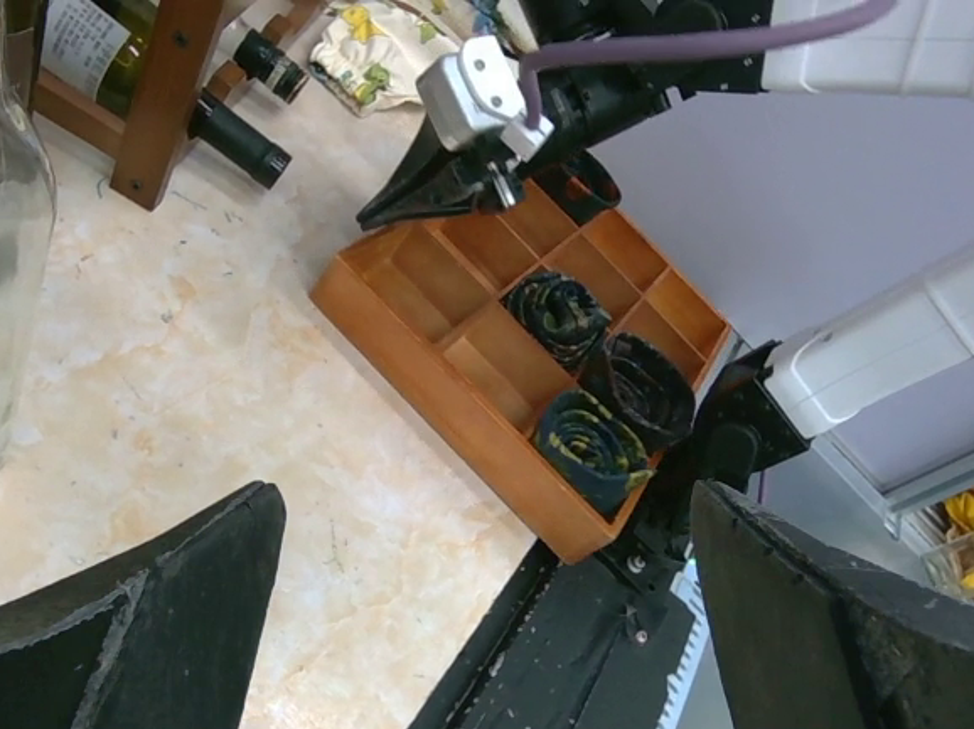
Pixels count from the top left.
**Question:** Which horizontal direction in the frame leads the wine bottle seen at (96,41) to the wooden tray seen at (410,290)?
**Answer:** right

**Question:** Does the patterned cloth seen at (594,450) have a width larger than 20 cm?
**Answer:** no

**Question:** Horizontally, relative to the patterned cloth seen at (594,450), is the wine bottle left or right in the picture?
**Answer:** left

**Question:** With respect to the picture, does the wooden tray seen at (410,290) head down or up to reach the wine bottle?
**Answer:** up

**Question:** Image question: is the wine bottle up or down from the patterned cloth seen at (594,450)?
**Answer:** up

